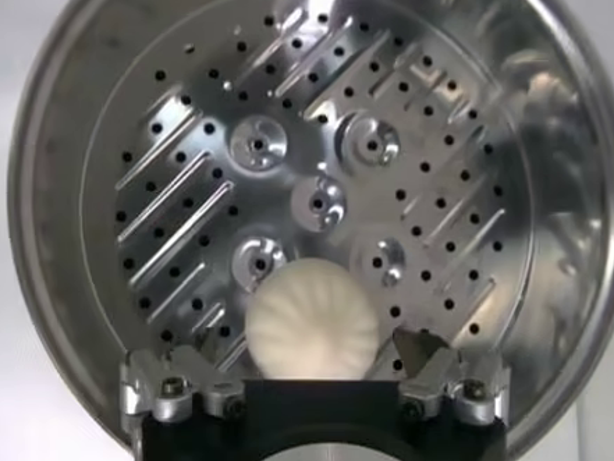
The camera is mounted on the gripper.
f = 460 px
lens-to-pixel (269, 422) distance: 14.6 centimeters
pixel (574, 435) z-depth: 44.5 centimeters
pixel (350, 240) range from camera: 28.5 centimeters
